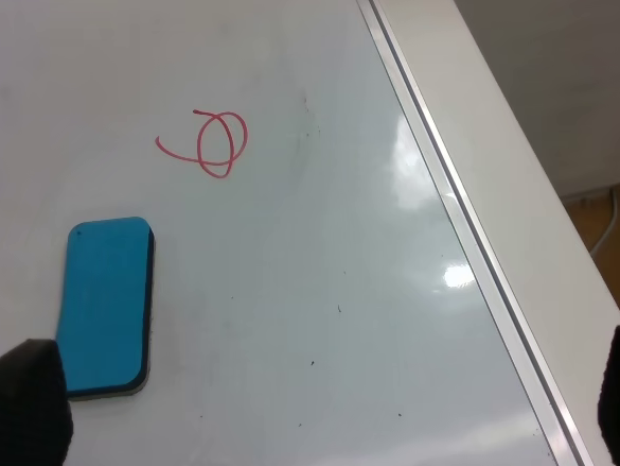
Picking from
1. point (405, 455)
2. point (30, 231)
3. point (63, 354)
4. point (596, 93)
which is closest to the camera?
point (63, 354)

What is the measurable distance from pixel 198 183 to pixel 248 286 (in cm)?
9.6

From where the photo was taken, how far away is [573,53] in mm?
914

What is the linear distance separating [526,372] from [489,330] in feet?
0.102

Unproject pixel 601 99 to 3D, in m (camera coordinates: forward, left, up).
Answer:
(1.032, -0.469, 0.215)

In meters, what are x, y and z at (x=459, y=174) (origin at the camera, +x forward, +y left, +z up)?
(0.458, -0.107, 0.042)

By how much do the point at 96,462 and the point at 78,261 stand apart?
0.419ft

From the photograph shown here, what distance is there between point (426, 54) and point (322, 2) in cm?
11.3

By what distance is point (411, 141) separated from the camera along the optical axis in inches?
18.81

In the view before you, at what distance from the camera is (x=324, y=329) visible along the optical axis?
38.7 cm

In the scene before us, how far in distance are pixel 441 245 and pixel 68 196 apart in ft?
0.853

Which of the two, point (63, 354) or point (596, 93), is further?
point (596, 93)

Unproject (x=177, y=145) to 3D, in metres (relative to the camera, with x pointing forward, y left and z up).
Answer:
(0.480, 0.099, 0.065)

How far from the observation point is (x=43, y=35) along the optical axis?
1.826ft

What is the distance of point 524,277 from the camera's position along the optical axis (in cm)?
40.6

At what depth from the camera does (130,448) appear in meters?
0.350

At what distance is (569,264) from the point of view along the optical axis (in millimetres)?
410

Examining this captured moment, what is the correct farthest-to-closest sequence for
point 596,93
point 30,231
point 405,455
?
point 596,93
point 30,231
point 405,455

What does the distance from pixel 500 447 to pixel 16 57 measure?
475 mm

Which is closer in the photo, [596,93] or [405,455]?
[405,455]

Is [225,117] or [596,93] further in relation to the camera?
[596,93]

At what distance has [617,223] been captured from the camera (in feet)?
4.635

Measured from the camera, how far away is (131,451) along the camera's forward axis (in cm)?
34.9
